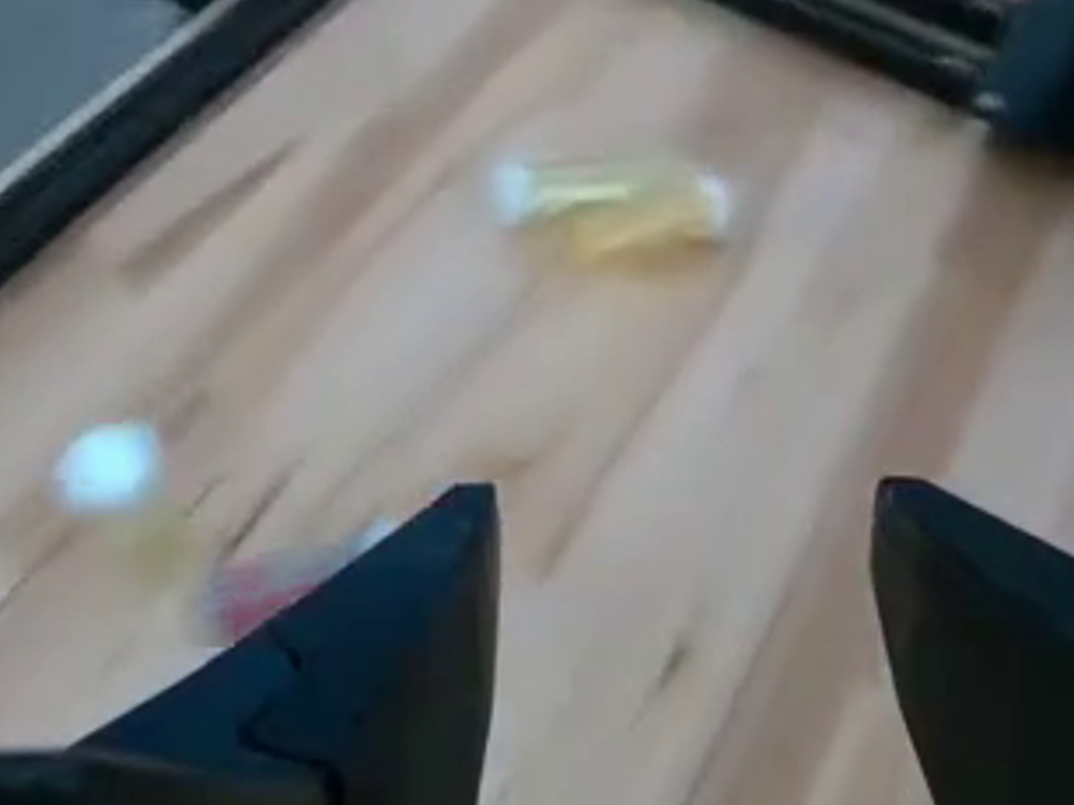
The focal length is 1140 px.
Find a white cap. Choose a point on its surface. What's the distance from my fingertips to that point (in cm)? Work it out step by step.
Where the fingertips would meet: at (687, 534), depth ≈ 11.0 cm
White cap: at (106, 467), depth ≈ 34.3 cm
Ahead = object depth - fingertip depth = 34.3 - 11.0 = 23.3 cm
Right of the fingertips ≈ -15.4 cm
Down from the fingertips ≈ 2.1 cm
Straight-line distance = √(ahead² + right² + down²) = √(23.3² + (-15.4)² + 2.1²) = 28.0 cm
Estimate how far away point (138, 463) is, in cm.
34.5
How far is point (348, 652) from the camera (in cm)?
7.1
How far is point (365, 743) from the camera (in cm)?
6.3
